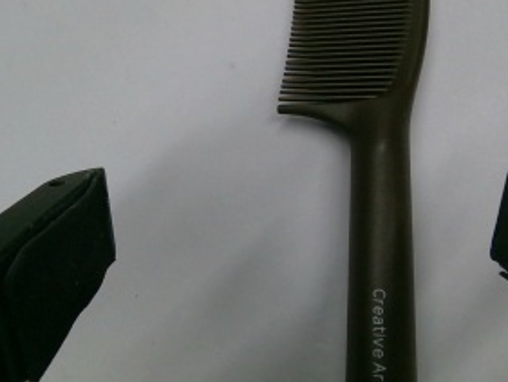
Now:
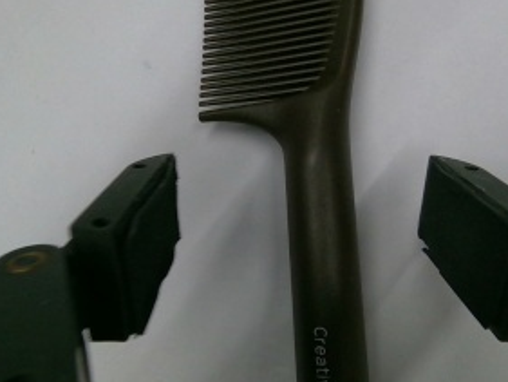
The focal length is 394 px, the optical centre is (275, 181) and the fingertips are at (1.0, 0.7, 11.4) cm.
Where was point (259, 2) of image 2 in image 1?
[340, 18]
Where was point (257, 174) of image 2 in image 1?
[323, 171]
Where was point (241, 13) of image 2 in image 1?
[324, 31]
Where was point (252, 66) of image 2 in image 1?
[330, 69]
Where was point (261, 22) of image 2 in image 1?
[340, 35]
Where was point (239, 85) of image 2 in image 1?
[316, 86]
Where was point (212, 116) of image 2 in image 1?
[289, 110]
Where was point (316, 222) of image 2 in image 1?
[378, 228]
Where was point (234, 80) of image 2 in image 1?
[312, 82]
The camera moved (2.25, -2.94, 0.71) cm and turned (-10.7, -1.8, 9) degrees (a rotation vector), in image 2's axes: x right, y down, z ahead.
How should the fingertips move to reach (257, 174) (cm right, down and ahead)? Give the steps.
Same point in image 1: (323, 171)
Lens distortion: small
Without the rotation = (323, 171) rotated by (10.7, 1.8, -9) degrees = (329, 88)
Parallax in y = 88 - 174 = -86 px
Pixels from centre = 88 - 181 = -93 px
Depth = (focal length × move down - pixels from centre × move ahead) / parallax = (394 × (-2.94) - (-93) × 0.71) / (-86) = (-1158.36 - (-66.03)) / (-86) = -1092.33 / (-86) = 12.7 cm
Right of the camera = (x - centre x) × depth / focal length = (257 - 275) × 12.7 / 394 = -0.6 cm
Down from the camera = (y - centre y) × depth / focal length = (174 - 181) × 12.7 / 394 = -0.2 cm
From the fingertips = (right, down, depth) - fingertips = (-0.6, -0.2, 12.7) - (1.0, 0.7, 11.4) = (-1.6, -0.9, 1.3) cm
Between the fingers? no
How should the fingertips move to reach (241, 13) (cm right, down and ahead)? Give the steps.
Same point in image 1: (324, 31)
Lens distortion: small
Without the rotation = (324, 31) rotated by (10.7, 1.8, -9) degrees = (309, -69)
Parallax in y = -69 - 13 = -82 px
Pixels from centre = -69 - 181 = -250 px
Depth = (focal length × move down - pixels from centre × move ahead) / parallax = (394 × (-2.94) - (-250) × 0.71) / (-82) = (-1158.36 - (-177.5)) / (-82) = -980.86 / (-82) = 12.0 cm
Right of the camera = (x - centre x) × depth / focal length = (241 - 275) × 12.0 / 394 = -1.0 cm
Down from the camera = (y - centre y) × depth / focal length = (13 - 181) × 12.0 / 394 = -5.1 cm
From the fingertips = (right, down, depth) - fingertips = (-1.0, -5.1, 12.0) - (1.0, 0.7, 11.4) = (-2.0, -5.8, 0.6) cm
Between the fingers? no
